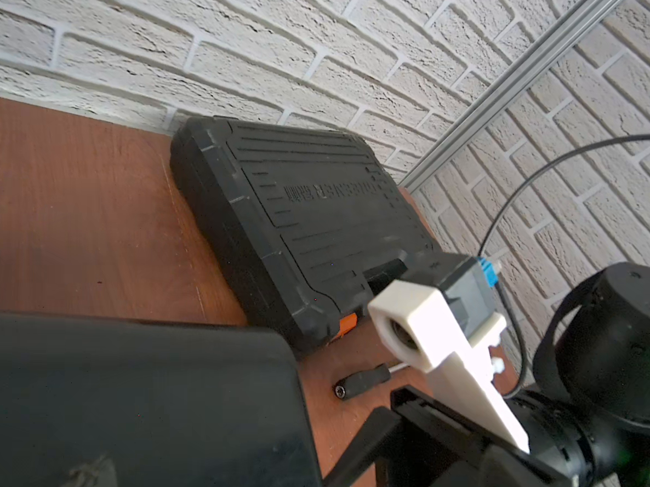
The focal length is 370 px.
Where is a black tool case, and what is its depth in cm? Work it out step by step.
Position in the image: (312, 228)
Opposite edges: (234, 120), (365, 316)
Size in the image = √((365 − 234)² + (316 − 120)²) = 236 px
Physical size ≈ 26.3 cm
Distance = focal length × physical size ÷ size in the image = 370 × 26.3 ÷ 236 = 41.2 cm
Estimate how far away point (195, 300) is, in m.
0.375
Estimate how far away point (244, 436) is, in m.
0.140
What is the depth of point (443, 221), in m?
0.838
